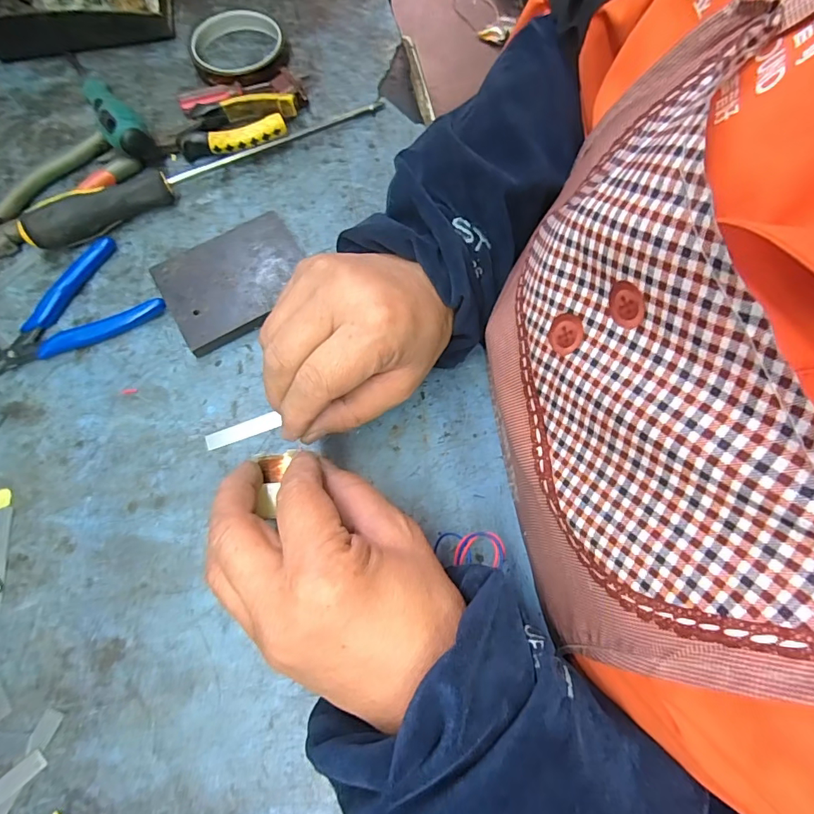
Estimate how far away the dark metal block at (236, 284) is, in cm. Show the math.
Edge pixels: (171, 314), (301, 248)
True span ~ 11.2 cm
Apparent span = sqrt((301 - 171)**2 + (314 - 248)**2) = 146 px
Focal length ~ 460 px
Distance = focal length * true span / apparent span = 460 * 11.2 / 146 = 35.3 cm
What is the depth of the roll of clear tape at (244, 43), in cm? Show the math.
Edge pixels: (189, 47), (287, 47)
True span ~ 9.1 cm
Apparent span = 287 - 189 = 98 px
Distance = focal length * true span / apparent span = 460 * 9.1 / 98 = 42.7 cm
